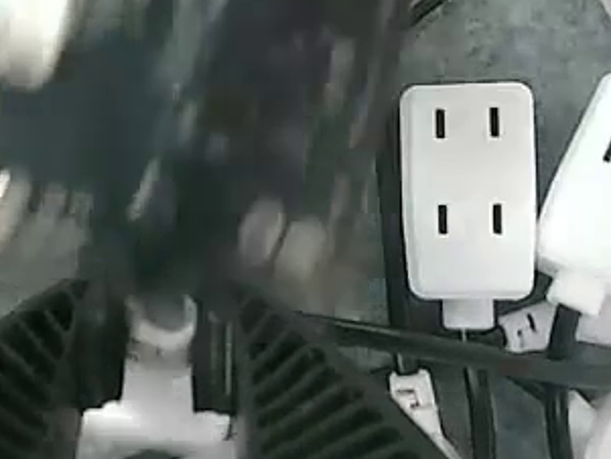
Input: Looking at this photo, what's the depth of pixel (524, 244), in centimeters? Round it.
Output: 22
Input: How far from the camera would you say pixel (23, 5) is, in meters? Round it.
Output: 0.14
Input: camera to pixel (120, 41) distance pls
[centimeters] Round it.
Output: 14
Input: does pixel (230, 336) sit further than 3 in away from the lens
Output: Yes
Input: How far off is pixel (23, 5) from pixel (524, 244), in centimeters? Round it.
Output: 13
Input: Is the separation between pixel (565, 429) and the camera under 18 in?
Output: Yes
